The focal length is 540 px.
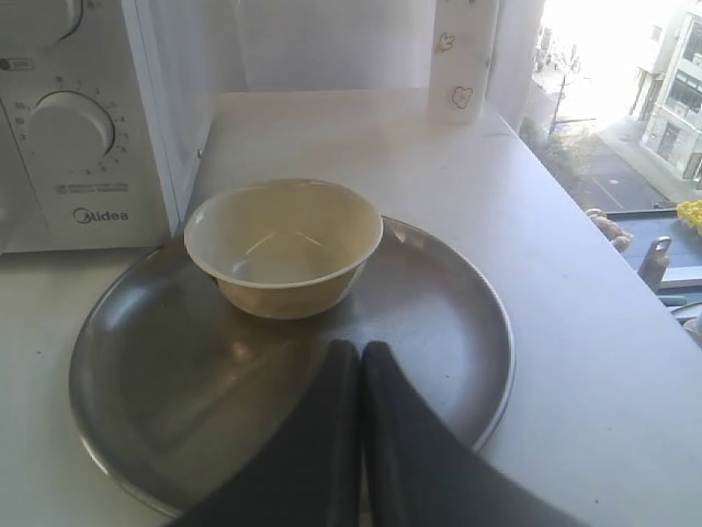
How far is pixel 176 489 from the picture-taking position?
0.857 ft

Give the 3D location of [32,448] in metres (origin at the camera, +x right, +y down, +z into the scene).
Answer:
(-0.164, 0.107, 0.282)

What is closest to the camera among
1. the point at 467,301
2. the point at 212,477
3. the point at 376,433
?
the point at 376,433

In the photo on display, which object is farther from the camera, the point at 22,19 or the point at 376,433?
the point at 22,19

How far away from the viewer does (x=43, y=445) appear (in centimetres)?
28.4

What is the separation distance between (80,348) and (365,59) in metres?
0.625

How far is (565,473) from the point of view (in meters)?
0.284

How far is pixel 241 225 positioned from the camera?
0.412m

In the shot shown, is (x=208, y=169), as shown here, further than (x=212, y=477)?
Yes

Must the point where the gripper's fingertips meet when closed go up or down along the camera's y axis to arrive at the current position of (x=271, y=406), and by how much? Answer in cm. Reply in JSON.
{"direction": "down", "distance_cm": 6.1}

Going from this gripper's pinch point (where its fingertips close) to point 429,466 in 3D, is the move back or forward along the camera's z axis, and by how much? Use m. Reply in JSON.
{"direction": "back", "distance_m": 0.048}

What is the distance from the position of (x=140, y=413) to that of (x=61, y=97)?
194 millimetres

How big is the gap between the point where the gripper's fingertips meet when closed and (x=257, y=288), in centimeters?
21.0

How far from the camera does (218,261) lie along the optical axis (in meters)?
0.387

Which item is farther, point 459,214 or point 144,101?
point 459,214

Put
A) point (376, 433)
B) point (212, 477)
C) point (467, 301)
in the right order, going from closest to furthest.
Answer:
point (376, 433), point (212, 477), point (467, 301)

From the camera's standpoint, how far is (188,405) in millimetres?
305

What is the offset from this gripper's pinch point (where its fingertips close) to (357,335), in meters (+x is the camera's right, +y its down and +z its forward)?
(0.006, 0.030, 0.236)

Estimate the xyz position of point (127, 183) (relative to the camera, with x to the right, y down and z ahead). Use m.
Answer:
(-0.155, -0.041, 0.381)

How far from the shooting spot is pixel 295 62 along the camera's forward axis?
824mm

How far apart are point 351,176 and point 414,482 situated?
492mm

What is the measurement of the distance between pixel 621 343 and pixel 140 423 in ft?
1.006

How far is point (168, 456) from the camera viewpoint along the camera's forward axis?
278 mm

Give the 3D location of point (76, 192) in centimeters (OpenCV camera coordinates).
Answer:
(-19.0, -3.4, 37.8)

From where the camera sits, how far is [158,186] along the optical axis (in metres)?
0.389

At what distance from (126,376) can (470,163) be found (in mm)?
414

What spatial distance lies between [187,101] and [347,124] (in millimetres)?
223
